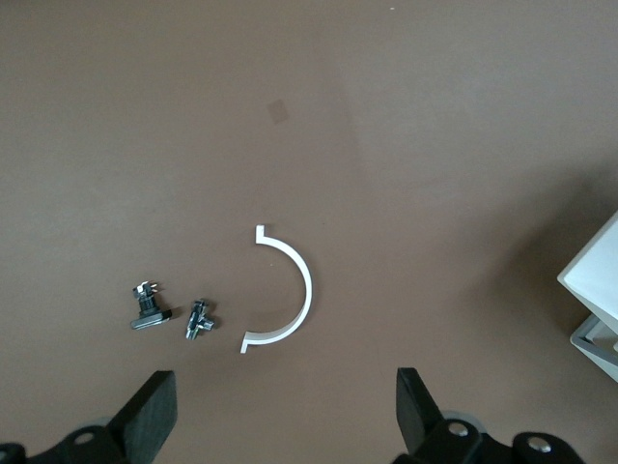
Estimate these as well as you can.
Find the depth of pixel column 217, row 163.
54.7 centimetres
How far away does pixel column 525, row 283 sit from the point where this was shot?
57.0 centimetres
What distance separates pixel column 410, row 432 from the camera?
13.0 centimetres
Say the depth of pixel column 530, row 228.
56.1 centimetres
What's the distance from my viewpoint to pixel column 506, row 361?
58.4 centimetres
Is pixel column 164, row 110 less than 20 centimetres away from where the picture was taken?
No
